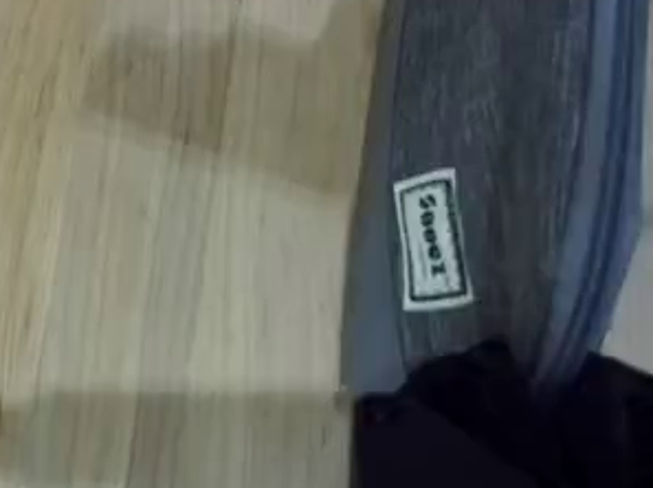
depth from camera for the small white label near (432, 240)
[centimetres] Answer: Roughly 21.3 cm from the viewpoint.
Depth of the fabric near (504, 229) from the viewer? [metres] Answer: 0.198 m, roughly.
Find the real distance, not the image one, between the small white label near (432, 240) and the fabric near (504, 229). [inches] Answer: It's about 0.9 in.
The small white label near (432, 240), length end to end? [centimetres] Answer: I make the small white label near (432, 240) about 3.7 cm.
